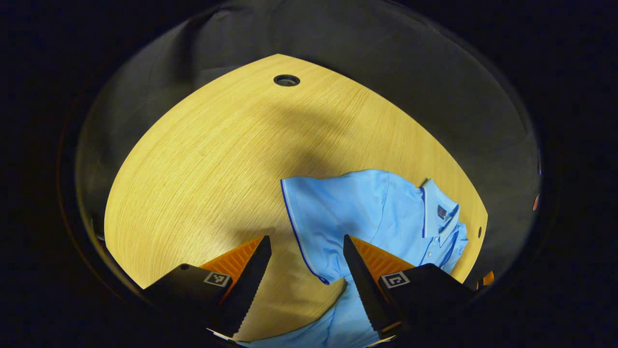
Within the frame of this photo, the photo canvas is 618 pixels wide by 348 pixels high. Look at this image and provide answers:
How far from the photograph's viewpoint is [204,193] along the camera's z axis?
0.16 metres

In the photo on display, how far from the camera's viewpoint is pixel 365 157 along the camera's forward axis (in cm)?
23.2

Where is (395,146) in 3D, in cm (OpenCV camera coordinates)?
(16.9, -6.8, 26.1)

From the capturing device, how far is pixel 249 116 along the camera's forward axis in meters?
0.21

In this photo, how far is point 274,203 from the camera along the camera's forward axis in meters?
0.18

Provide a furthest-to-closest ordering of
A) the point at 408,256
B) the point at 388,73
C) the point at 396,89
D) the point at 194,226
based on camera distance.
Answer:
the point at 396,89
the point at 388,73
the point at 408,256
the point at 194,226

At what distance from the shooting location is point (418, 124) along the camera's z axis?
31.4 centimetres

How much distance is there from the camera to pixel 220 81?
0.22m

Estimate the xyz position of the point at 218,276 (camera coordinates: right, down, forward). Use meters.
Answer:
(-0.054, 0.068, 0.062)

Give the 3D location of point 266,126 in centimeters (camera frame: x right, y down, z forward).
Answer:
(-6.1, -8.3, 20.7)

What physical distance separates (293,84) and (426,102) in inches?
11.59

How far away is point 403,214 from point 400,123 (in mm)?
235

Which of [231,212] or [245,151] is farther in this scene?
[245,151]

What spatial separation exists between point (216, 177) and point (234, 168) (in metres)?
0.03

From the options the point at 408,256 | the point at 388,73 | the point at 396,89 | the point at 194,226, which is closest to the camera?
the point at 194,226

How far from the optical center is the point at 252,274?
0.283ft

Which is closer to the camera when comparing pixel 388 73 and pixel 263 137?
pixel 263 137

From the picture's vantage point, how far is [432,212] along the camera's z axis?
0.22m

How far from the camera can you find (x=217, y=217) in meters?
0.15

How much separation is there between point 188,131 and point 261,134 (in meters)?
0.12

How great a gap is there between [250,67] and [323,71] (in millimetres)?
177

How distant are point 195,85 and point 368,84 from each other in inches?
19.82

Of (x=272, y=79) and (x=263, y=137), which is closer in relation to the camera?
(x=263, y=137)
